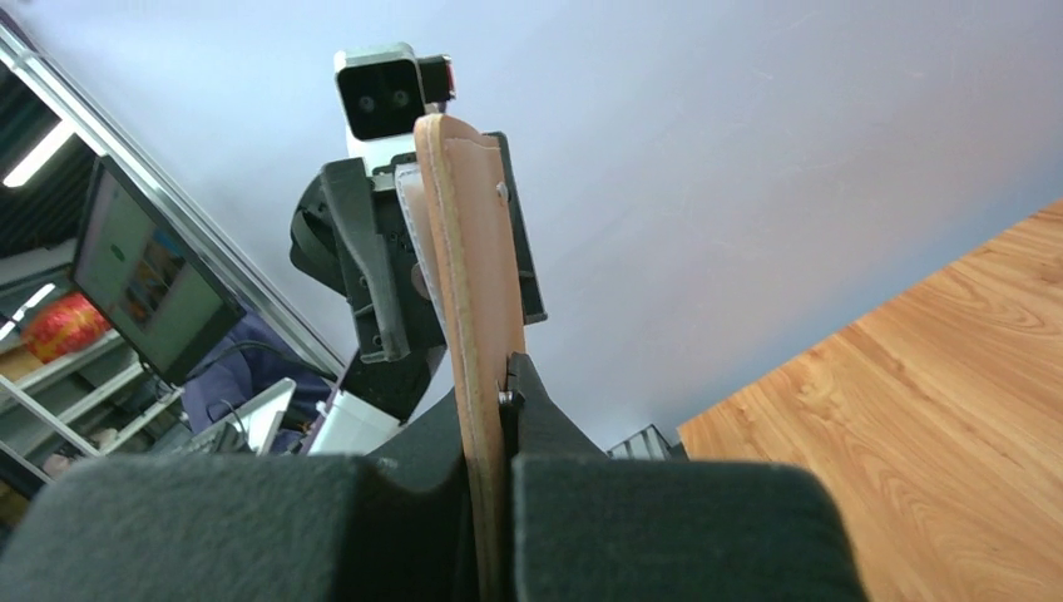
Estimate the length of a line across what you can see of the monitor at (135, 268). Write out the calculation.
Actual size ≈ 20.2 cm
Edge pixels: (85, 213), (209, 349)
Size in pixels = sqrt((209 - 85)^2 + (349 - 213)^2) = 184 px
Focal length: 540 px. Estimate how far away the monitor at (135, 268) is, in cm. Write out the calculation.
Depth = focal length * actual size / size in pixels = 540 * 20.2 / 184 = 59.3 cm
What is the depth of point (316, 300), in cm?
71.8
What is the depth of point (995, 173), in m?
0.66
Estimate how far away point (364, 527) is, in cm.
3.7
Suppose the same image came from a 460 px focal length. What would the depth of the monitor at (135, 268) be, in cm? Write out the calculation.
Depth = focal length * actual size / size in pixels = 460 * 20.2 / 184 = 50.5 cm
